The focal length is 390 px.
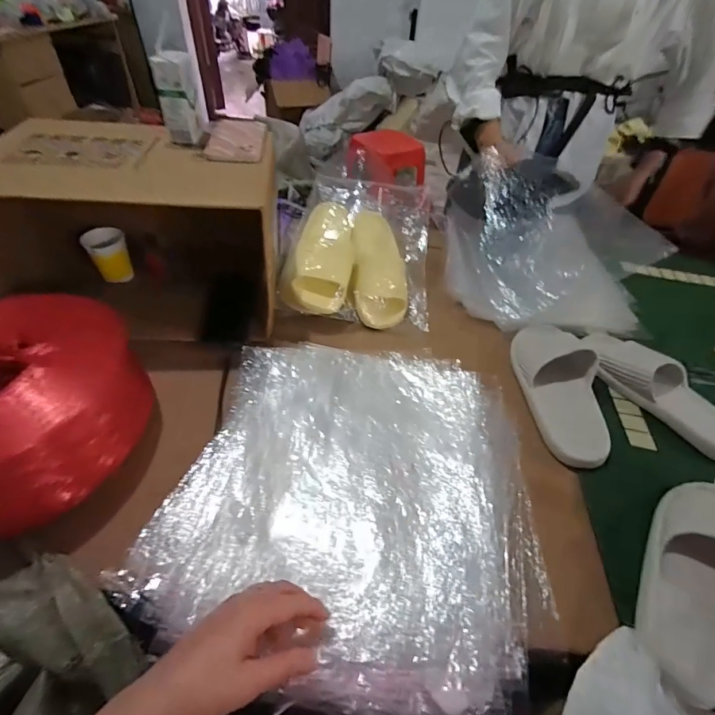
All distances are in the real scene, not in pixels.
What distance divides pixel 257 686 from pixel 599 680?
321 millimetres

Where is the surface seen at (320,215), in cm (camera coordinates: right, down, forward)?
(-7.1, -27.0, 74.7)

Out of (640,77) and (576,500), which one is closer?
(576,500)

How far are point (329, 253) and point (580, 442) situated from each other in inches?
20.11

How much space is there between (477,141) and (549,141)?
0.635ft

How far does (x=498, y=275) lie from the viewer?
2.517 feet

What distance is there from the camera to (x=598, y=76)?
0.889m

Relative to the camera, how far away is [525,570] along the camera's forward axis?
0.452 m

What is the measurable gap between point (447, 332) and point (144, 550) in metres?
0.572

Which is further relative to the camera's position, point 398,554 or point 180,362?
point 180,362

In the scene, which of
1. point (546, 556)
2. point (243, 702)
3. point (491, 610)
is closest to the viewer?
point (243, 702)

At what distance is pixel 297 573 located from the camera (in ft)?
1.362

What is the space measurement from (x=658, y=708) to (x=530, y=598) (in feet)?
0.404

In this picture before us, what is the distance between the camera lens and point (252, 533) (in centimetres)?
43.2

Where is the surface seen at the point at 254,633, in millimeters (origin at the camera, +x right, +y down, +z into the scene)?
(-83, 223, 316)

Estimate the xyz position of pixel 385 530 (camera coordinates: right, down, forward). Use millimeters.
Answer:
(33, 198, 449)

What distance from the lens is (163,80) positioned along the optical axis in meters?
0.589

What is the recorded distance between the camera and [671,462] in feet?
1.809

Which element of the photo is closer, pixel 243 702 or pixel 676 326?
pixel 243 702

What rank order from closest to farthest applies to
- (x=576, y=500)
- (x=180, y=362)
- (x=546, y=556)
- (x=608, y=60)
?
(x=546, y=556), (x=576, y=500), (x=180, y=362), (x=608, y=60)

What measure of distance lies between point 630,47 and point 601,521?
998 mm

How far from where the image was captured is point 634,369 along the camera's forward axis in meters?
0.616

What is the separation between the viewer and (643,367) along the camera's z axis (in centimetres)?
61.4
